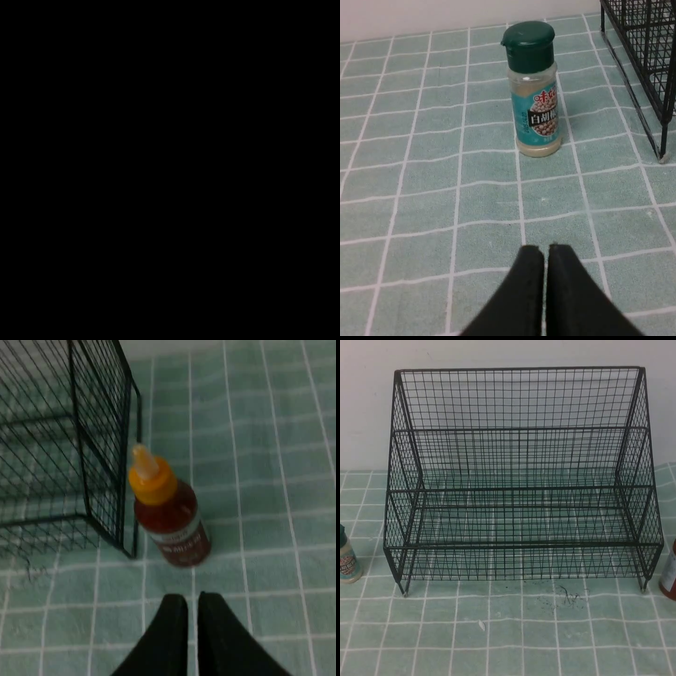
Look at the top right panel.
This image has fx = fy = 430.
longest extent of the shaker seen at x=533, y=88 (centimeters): 10.6
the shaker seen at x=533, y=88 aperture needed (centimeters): 3.5
